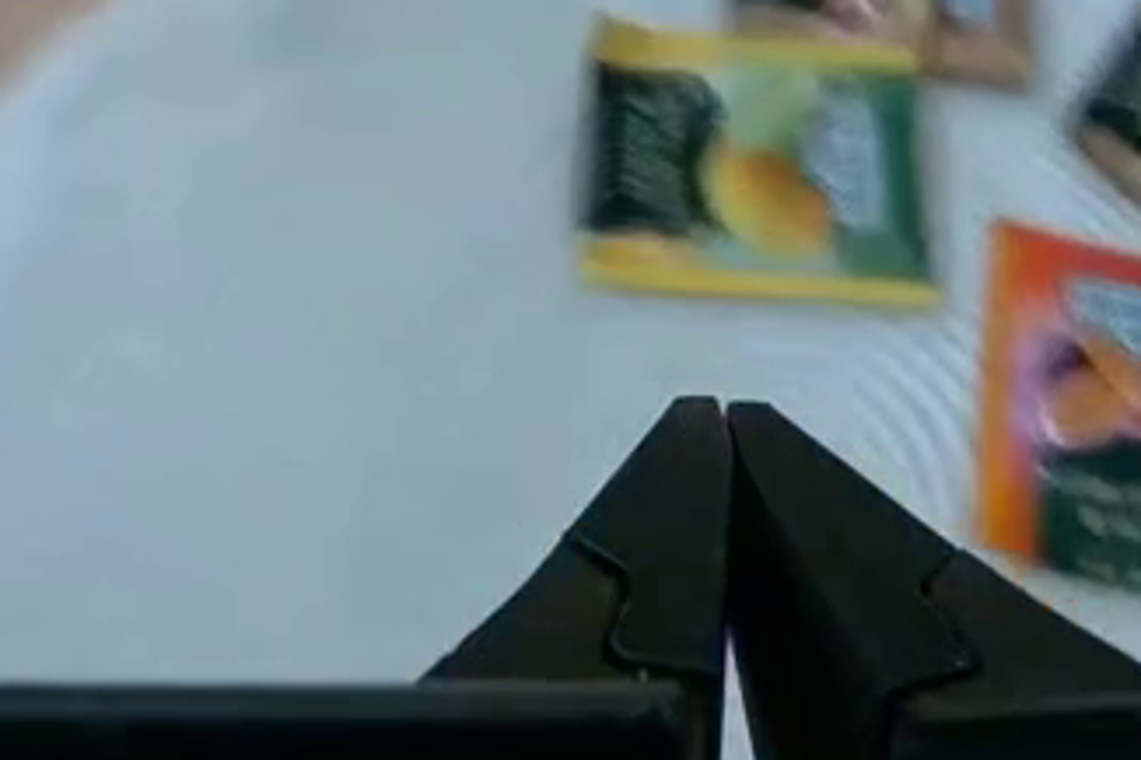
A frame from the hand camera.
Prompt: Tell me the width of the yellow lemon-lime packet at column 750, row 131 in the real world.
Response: Probably around 7.7 cm.

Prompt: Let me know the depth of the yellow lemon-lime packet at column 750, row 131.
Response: It's 26.1 cm away.

